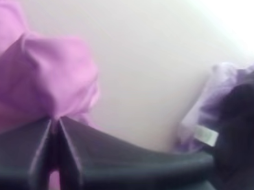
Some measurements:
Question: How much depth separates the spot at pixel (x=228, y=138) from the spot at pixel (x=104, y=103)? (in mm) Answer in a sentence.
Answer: From the camera, the spot at pixel (x=104, y=103) is more distant than the spot at pixel (x=228, y=138) by 70 mm.

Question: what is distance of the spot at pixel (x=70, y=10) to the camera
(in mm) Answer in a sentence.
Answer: The camera depth at the spot at pixel (x=70, y=10) is 338 mm.

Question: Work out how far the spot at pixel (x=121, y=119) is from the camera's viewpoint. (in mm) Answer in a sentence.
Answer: The distance between the lens and the spot at pixel (x=121, y=119) is 320 mm.

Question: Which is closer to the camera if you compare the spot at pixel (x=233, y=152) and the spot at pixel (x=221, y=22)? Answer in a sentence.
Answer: In this photo, of the spot at pixel (x=233, y=152) and the spot at pixel (x=221, y=22), the one closer to the camera is the spot at pixel (x=233, y=152).

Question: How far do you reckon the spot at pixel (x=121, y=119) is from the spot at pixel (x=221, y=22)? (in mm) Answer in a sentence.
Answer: Measured point to point, the spot at pixel (x=121, y=119) and the spot at pixel (x=221, y=22) are 305 mm apart.

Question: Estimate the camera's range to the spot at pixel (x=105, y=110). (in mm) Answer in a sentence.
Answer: From the viewpoint of this photo, the spot at pixel (x=105, y=110) is 316 mm away.

